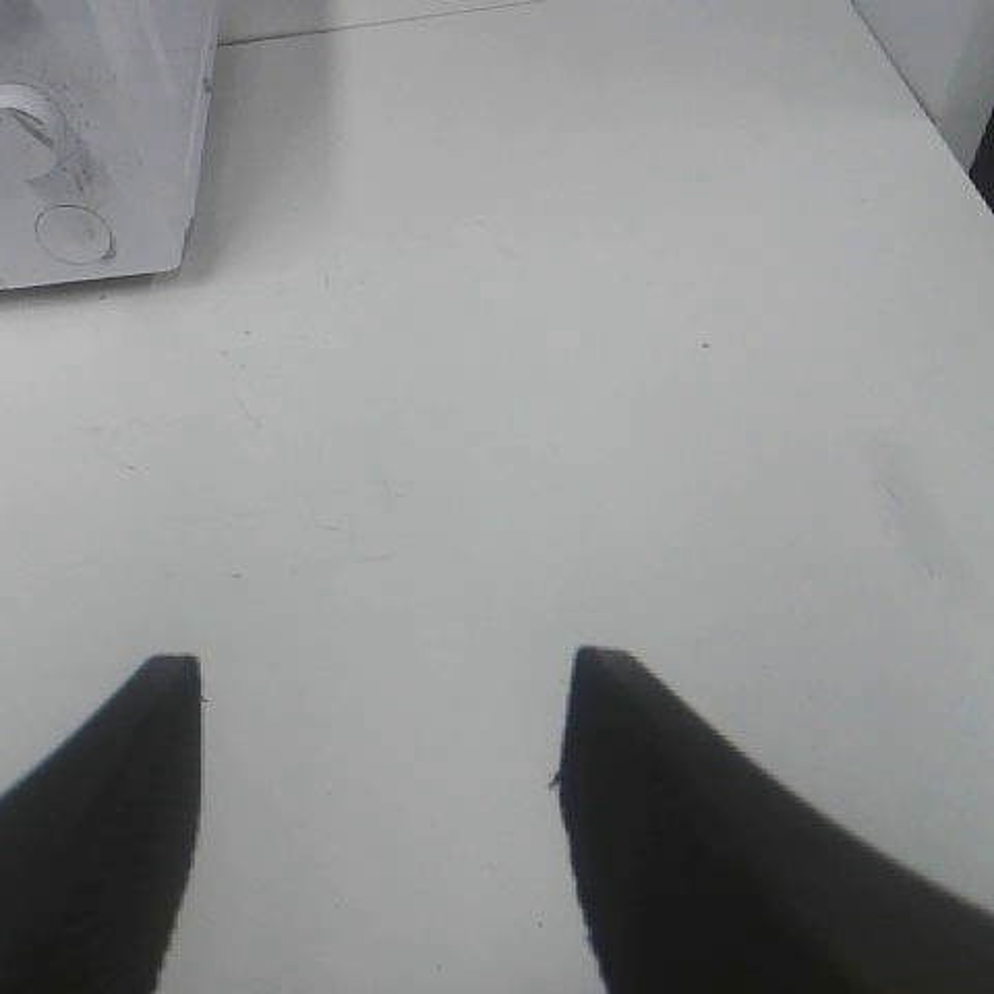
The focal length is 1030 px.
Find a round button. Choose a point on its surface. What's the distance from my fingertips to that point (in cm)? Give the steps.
Where the fingertips would meet: at (382, 727), depth: about 12.0 cm
Round button: at (75, 237), depth: about 50.9 cm
Ahead = object depth - fingertip depth = 50.9 - 12.0 = 38.9 cm
Right of the fingertips: about -15.0 cm
Down from the fingertips: about -13.9 cm
Distance = sqrt(ahead^2 + right^2 + down^2) = sqrt(38.9^2 + (-15.0)^2 + (-13.9)^2) = 43.9 cm
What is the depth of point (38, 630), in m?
0.419
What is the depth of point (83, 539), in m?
0.446
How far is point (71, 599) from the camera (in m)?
0.426
